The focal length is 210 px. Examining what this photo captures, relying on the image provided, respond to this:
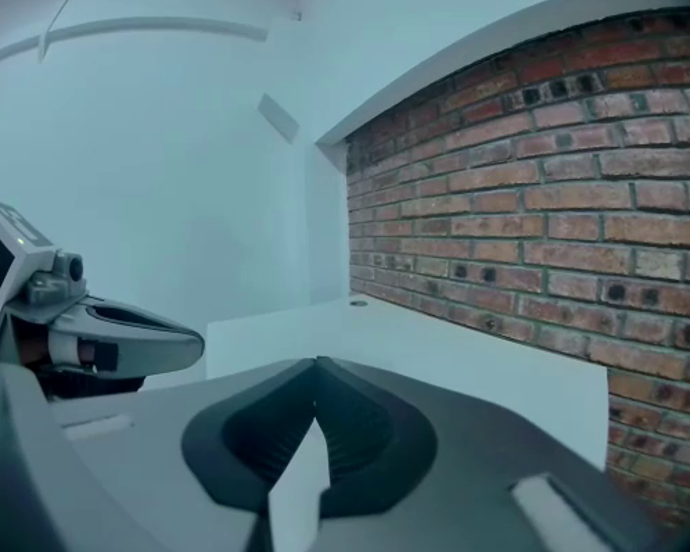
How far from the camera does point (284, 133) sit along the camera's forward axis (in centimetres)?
79.0

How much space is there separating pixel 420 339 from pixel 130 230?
1019mm

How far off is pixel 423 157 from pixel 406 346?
516 millimetres

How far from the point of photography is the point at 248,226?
2.559 ft

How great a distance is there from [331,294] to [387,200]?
0.445 meters

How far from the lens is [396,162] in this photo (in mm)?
629

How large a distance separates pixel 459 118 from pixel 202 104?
94.9 cm

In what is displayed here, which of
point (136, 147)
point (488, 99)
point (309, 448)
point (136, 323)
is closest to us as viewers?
point (136, 323)

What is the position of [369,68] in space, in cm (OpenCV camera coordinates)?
(8.9, -59.7, 45.1)

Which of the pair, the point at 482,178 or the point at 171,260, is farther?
the point at 171,260

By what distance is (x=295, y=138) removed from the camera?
783 millimetres

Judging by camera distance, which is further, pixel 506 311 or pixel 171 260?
pixel 171 260

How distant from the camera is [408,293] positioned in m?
0.671

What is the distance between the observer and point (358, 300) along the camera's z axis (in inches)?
31.02

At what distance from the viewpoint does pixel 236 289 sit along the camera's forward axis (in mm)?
785

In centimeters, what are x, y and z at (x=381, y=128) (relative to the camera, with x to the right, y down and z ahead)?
(14.2, -52.0, 64.6)

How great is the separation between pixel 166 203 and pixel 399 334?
907 mm

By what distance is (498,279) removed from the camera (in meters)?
0.442

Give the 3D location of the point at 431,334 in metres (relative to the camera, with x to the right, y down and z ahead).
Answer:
(0.214, 0.146, 0.500)

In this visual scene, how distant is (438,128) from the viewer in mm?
488

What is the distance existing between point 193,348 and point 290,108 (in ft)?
3.031

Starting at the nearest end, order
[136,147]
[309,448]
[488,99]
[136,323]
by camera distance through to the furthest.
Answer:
[136,323]
[309,448]
[488,99]
[136,147]
